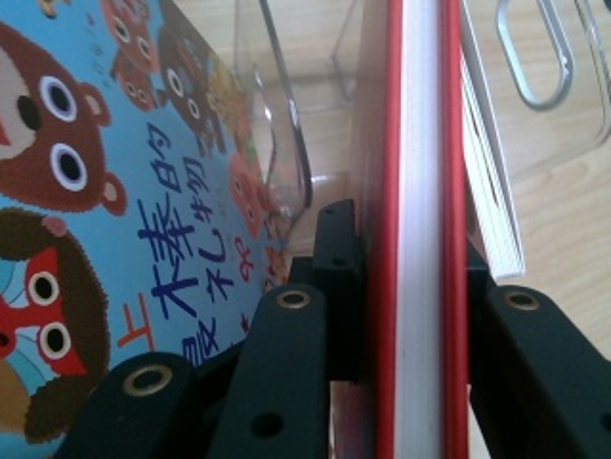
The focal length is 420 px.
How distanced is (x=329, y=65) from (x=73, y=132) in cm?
26.3

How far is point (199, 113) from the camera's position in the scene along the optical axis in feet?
0.676

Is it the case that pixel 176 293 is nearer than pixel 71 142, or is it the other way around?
pixel 71 142

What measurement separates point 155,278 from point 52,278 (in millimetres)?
39

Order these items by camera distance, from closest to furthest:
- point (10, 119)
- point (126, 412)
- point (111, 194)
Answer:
point (126, 412), point (10, 119), point (111, 194)

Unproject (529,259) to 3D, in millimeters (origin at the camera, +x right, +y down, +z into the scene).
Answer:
(190, 25, 334)

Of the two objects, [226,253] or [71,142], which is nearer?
[71,142]

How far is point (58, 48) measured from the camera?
11.4cm

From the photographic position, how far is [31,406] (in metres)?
0.079

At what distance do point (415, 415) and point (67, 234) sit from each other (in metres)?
0.085

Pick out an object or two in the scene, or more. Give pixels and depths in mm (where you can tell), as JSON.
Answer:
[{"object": "red book", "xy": [422, 230], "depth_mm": 73}, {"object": "blue animal book", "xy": [79, 192], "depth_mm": 107}, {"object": "clear acrylic rack", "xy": [545, 87]}]

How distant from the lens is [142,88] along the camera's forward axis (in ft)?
0.507

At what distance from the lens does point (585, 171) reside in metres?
0.363

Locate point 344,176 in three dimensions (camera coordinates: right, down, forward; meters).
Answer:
(0.031, -0.041, 0.320)

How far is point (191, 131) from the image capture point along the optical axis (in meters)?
0.189

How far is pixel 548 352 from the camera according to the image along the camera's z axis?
0.192 ft

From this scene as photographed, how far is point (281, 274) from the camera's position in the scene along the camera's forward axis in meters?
0.273

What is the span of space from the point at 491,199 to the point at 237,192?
0.132 m
